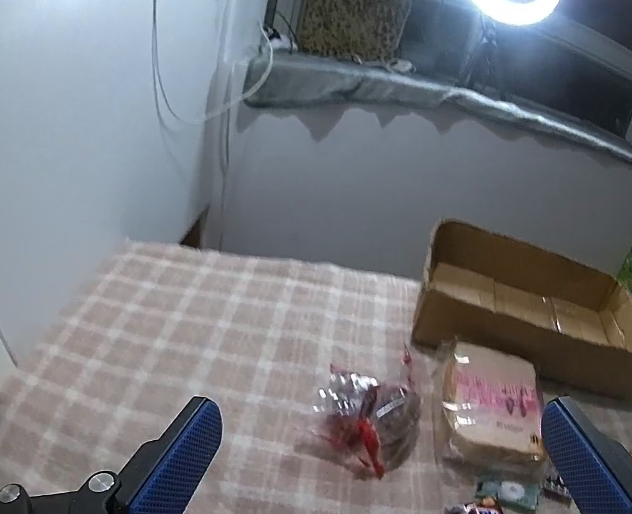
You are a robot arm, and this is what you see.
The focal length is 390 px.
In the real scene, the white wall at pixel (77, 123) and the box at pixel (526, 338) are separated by 48.5 cm, point to point.
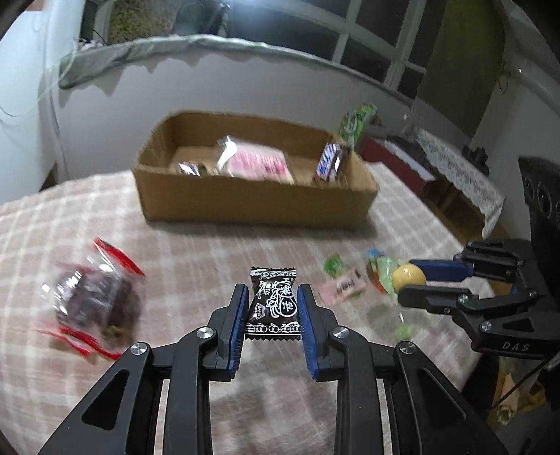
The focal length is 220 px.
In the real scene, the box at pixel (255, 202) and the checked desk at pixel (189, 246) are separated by 7.5 cm, point to point.
